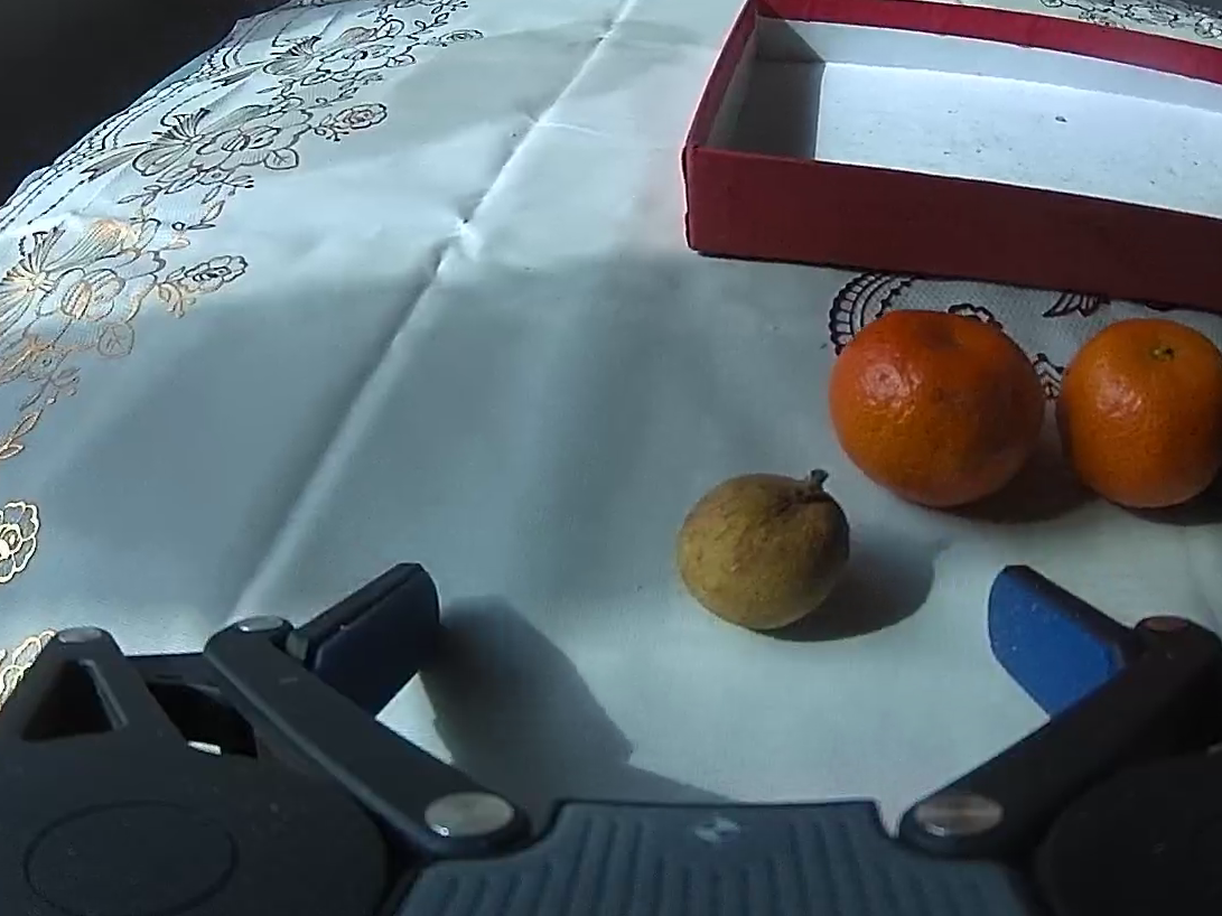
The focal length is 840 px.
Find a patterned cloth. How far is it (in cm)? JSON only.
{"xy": [374, 292], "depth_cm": 23.4}
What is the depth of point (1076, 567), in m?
0.16
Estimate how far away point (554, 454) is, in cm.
18.5
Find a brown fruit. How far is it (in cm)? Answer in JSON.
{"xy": [766, 545], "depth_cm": 13.9}
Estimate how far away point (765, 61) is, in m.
0.37
